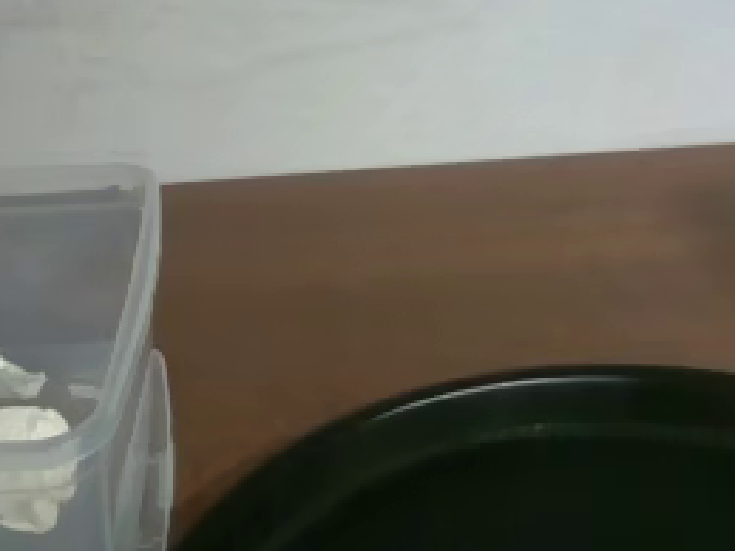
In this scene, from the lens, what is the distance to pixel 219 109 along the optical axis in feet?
1.975

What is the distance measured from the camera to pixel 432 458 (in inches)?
14.65

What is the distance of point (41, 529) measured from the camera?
1.016 ft

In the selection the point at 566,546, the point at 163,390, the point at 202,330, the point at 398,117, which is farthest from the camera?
the point at 398,117

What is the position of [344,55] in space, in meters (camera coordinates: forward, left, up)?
(0.601, 0.017, 0.140)

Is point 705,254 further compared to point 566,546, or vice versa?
point 705,254

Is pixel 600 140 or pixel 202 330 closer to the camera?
pixel 202 330

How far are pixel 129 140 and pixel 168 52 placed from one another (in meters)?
0.065

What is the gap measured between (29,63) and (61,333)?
0.775 feet

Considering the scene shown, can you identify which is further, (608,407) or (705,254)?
(705,254)

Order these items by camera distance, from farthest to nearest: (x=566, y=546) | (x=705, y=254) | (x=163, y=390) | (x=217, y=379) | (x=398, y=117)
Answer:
(x=398, y=117), (x=705, y=254), (x=217, y=379), (x=163, y=390), (x=566, y=546)

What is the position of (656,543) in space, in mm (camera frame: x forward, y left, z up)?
(340, -97, -93)

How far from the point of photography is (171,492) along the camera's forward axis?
0.345 meters

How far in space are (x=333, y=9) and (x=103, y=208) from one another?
27.1 cm

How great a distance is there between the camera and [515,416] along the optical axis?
0.386 meters

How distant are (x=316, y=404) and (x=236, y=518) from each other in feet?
0.322

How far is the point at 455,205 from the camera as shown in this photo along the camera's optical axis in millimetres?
591

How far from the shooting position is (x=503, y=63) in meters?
0.623

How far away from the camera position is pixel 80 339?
41.3cm

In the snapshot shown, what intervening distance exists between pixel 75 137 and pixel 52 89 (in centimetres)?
3.5

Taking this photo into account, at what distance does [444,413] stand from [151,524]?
12.5cm

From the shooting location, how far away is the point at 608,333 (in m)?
0.465

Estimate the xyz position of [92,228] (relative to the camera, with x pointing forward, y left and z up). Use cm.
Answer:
(37.5, 11.6, 2.0)
